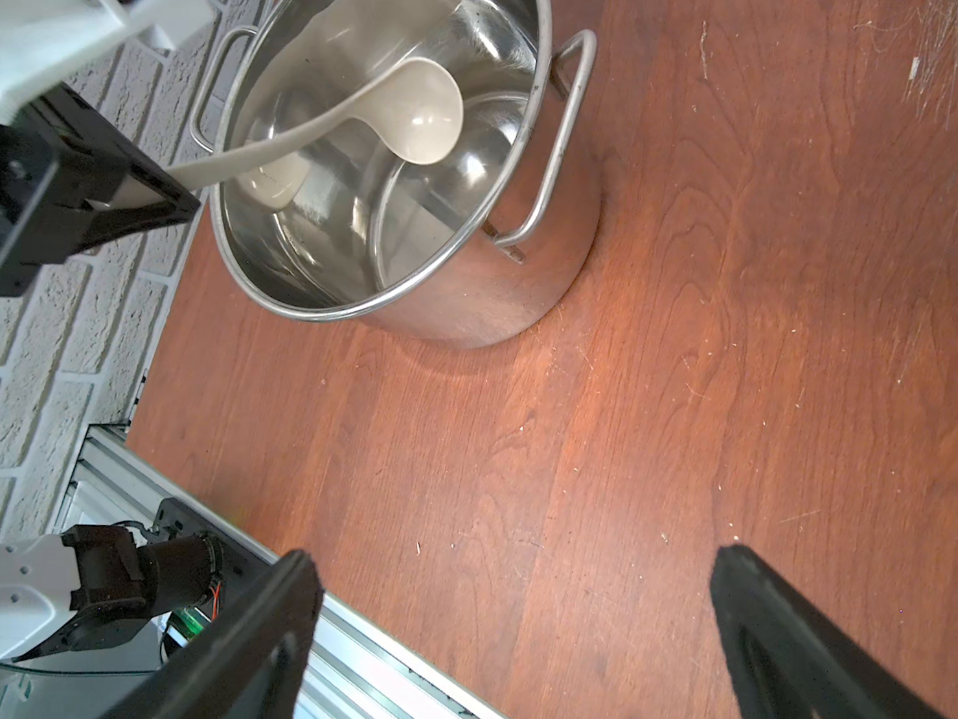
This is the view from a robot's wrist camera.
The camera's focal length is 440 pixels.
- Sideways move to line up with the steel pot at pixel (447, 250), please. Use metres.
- 0.040 m to the left
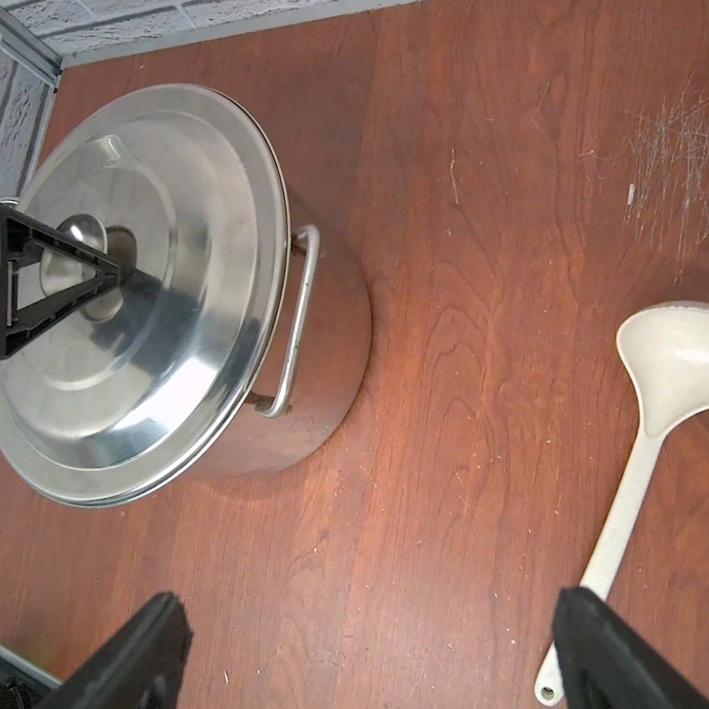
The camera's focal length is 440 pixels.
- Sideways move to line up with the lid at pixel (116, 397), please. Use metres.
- 0.154 m to the left
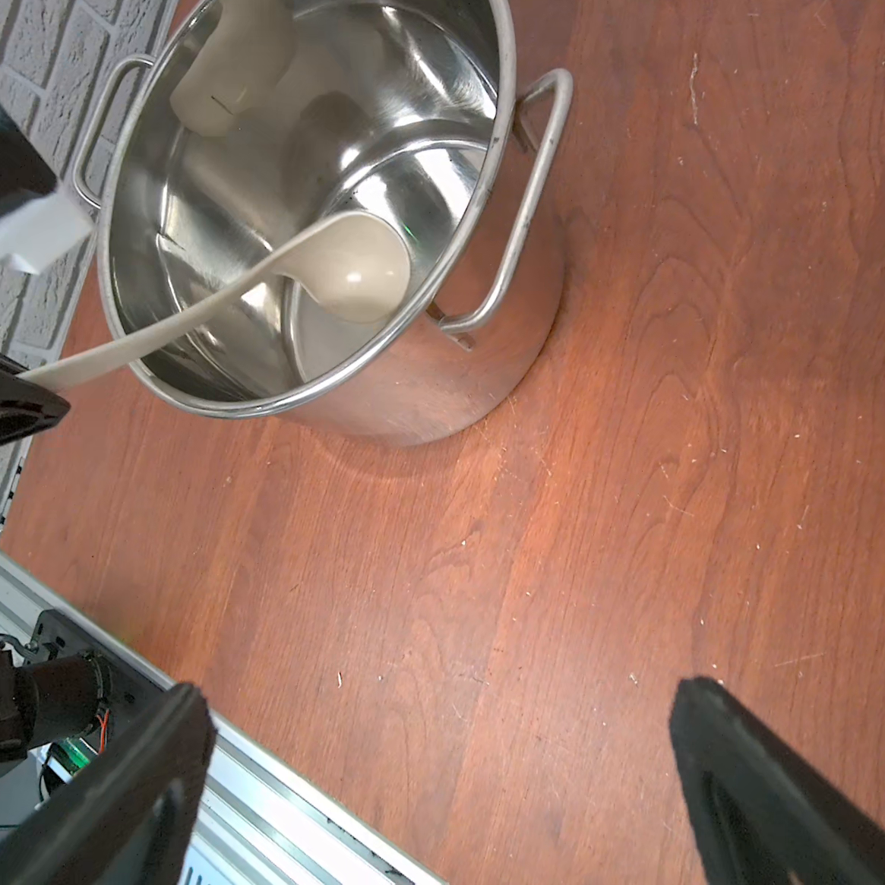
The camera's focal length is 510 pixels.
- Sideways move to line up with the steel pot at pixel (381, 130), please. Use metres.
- 0.055 m to the left
